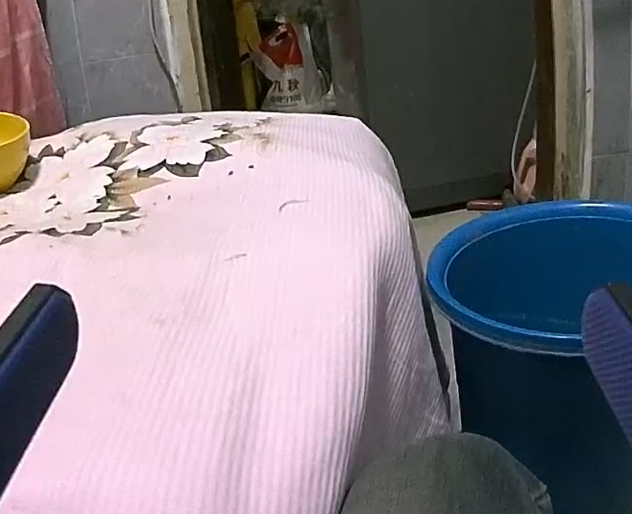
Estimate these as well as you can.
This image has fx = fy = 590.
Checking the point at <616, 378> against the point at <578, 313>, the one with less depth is the point at <616, 378>.
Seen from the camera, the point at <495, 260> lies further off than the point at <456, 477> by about 13 in.
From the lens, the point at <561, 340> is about 15 in away.
